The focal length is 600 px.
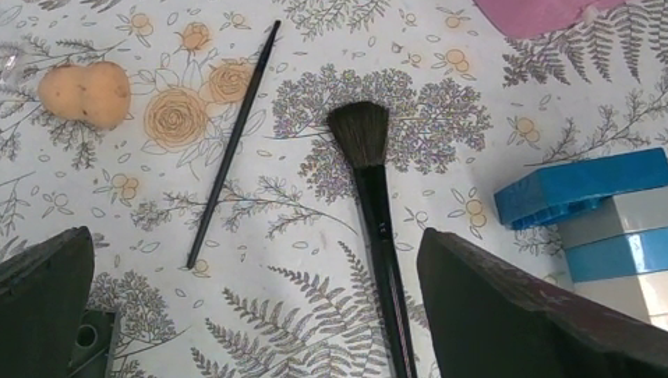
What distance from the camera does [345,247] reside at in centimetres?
35.2

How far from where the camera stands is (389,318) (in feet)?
1.108

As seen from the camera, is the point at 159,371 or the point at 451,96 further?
the point at 451,96

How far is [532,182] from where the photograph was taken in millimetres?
315

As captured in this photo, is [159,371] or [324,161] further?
[324,161]

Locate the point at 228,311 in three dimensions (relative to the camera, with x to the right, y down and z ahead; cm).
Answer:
(-6.1, 7.0, 33.8)

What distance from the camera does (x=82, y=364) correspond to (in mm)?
313

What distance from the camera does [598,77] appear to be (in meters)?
0.390

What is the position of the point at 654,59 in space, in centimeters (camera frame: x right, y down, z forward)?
(19.8, -8.1, 39.6)

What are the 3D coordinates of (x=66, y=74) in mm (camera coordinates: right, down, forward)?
(-154, -66, 327)

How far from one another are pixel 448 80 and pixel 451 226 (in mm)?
92

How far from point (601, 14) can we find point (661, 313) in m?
0.198

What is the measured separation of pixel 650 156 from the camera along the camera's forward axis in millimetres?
311

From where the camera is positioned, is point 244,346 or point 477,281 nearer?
point 477,281

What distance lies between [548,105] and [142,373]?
28.8 centimetres

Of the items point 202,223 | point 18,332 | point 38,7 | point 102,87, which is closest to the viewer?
point 18,332

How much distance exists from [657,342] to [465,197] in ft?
0.931

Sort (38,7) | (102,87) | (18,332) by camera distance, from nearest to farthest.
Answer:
(18,332), (102,87), (38,7)

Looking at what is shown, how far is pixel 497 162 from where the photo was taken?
1.220 feet

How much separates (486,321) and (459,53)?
0.300m

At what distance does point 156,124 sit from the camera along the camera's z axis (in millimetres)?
359

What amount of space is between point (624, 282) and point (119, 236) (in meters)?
0.268

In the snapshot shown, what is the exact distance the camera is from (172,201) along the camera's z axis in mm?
349
